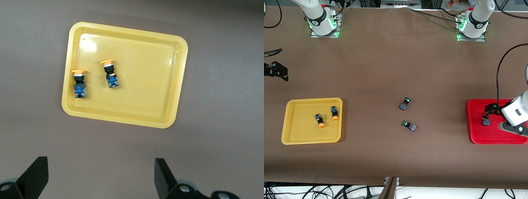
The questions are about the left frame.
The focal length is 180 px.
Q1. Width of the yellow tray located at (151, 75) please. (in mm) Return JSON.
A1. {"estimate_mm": 338}

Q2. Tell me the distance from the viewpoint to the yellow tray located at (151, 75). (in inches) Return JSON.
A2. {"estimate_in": 21.4}

